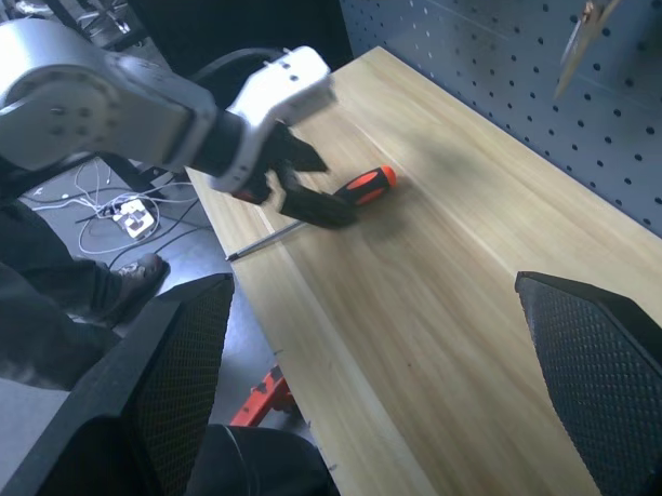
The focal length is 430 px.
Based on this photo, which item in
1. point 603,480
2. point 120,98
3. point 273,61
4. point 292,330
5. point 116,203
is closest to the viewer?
point 603,480

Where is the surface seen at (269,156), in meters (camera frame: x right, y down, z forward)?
(-0.044, -0.067, 0.310)

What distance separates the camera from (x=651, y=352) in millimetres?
64

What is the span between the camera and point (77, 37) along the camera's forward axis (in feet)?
0.733

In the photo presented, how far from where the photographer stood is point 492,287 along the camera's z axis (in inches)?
12.76

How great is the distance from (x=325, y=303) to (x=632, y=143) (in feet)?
0.826

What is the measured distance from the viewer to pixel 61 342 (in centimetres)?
87.3

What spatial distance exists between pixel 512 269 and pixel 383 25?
14.10 inches

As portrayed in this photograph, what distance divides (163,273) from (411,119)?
113.8cm

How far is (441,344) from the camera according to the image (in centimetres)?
31.1

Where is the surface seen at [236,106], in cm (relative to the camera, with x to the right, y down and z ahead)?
(-6.7, -10.0, 30.0)

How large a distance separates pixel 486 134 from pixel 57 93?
1.167ft

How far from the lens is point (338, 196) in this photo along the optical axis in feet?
1.279

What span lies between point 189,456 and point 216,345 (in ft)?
0.074

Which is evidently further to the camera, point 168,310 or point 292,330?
point 292,330

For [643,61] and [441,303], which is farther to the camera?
[441,303]

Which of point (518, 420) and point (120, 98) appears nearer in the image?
point (120, 98)

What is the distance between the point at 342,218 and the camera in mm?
373

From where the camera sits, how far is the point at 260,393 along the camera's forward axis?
36.57 inches

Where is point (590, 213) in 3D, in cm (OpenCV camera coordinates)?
(20.6, -2.8, 33.7)

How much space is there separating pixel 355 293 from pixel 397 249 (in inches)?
2.12

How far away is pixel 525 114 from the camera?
14.65 inches

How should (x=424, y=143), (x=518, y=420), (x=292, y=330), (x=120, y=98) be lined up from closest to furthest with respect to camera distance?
(x=120, y=98), (x=518, y=420), (x=292, y=330), (x=424, y=143)
